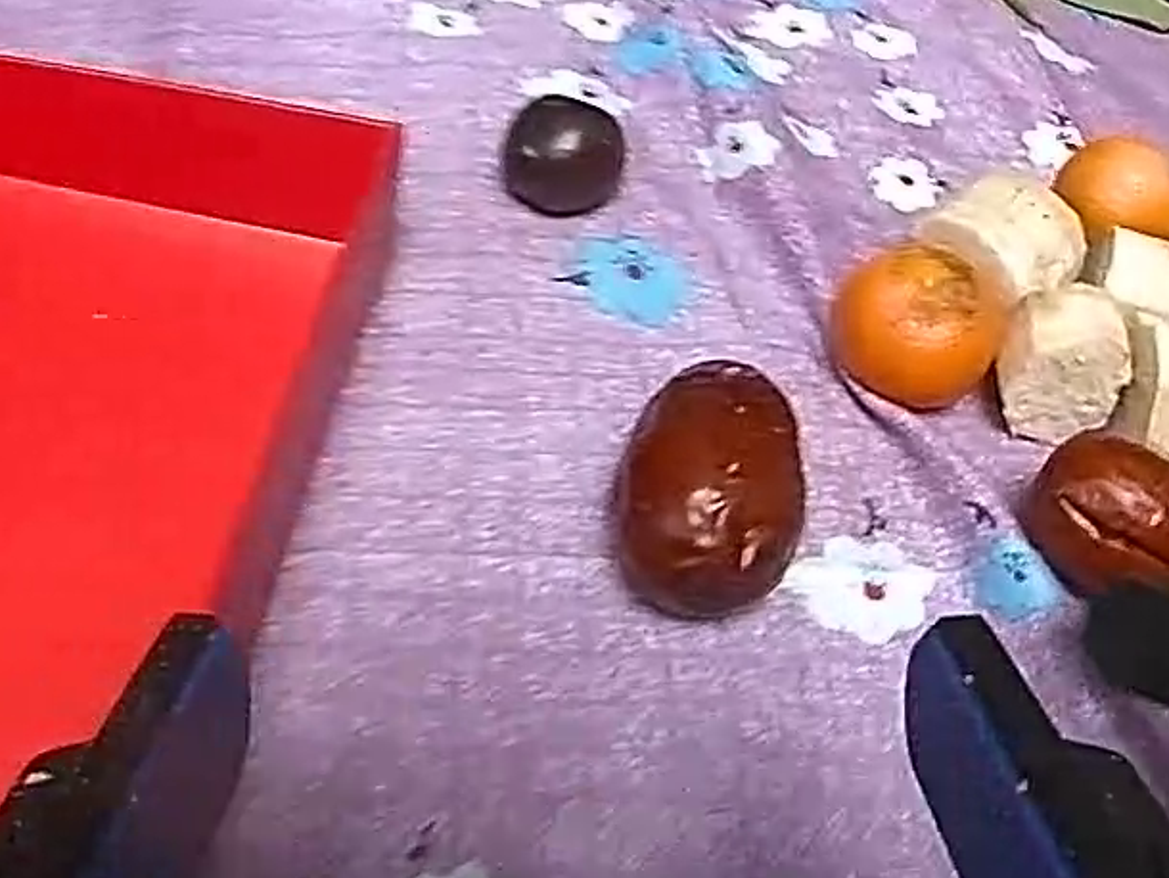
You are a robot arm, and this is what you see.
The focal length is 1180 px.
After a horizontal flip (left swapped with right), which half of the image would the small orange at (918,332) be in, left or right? Left.
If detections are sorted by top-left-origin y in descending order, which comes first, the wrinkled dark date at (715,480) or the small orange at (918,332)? The wrinkled dark date.
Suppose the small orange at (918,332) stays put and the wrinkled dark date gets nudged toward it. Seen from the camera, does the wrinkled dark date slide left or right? Right.
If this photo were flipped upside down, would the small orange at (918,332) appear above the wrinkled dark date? No.
